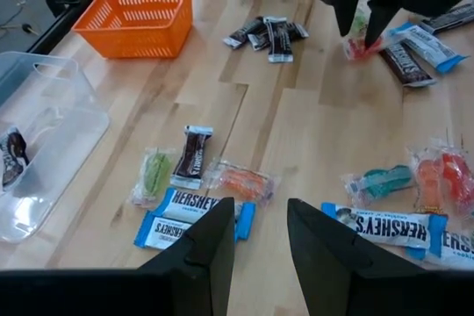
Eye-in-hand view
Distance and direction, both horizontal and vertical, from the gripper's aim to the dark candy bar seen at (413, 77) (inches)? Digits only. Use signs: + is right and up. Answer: (+7.3, +1.4)
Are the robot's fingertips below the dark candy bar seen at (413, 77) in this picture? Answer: yes
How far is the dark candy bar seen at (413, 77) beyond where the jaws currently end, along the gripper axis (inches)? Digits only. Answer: 8.9
